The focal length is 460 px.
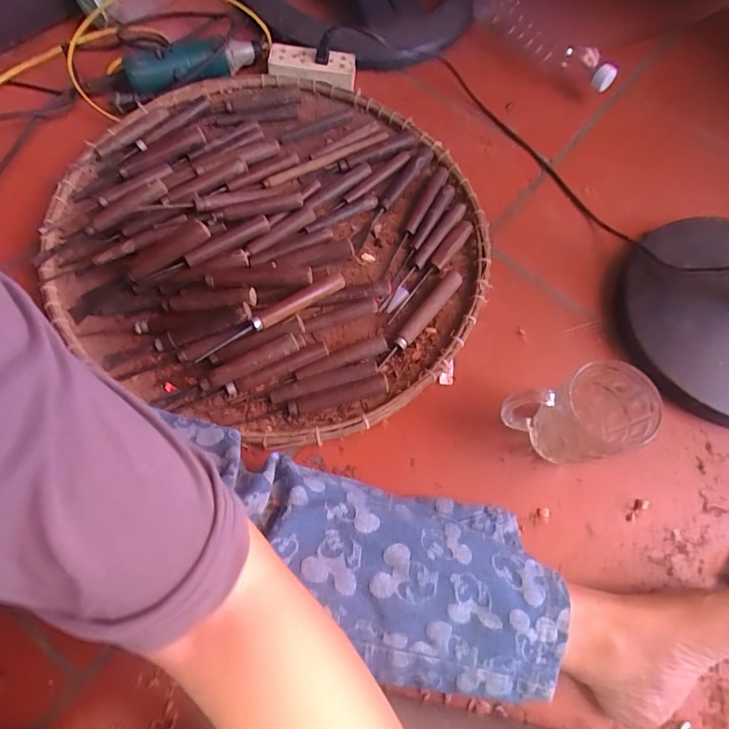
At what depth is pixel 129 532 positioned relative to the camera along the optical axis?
7.01 inches

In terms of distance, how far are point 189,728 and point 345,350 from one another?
0.365 metres

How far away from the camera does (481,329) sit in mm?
545

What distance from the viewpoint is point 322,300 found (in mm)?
532

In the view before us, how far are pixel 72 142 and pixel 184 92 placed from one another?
6.18 inches

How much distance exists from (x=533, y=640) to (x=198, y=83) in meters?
0.722

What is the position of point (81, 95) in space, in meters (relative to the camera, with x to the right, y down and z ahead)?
(-0.370, -0.351, 0.604)

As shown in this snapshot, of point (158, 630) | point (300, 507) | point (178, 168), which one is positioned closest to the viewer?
point (158, 630)

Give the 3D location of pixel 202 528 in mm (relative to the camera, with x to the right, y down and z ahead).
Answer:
(-70, 72, 201)

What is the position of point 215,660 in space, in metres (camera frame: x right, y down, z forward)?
(-0.067, 0.133, 0.208)

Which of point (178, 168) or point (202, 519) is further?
point (178, 168)

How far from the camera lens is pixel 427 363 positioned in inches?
20.13

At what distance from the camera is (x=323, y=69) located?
0.629m

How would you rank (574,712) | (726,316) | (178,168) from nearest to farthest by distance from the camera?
(574,712) < (726,316) < (178,168)

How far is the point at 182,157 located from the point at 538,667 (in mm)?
669

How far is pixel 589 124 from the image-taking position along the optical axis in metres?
0.671

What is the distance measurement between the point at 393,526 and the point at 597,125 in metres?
0.640

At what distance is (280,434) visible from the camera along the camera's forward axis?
18.43 inches

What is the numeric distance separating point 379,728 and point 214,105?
0.700 m

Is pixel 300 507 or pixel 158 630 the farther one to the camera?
pixel 300 507

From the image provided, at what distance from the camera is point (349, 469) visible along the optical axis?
47.7 centimetres

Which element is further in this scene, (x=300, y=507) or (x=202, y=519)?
(x=300, y=507)

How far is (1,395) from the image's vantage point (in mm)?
146
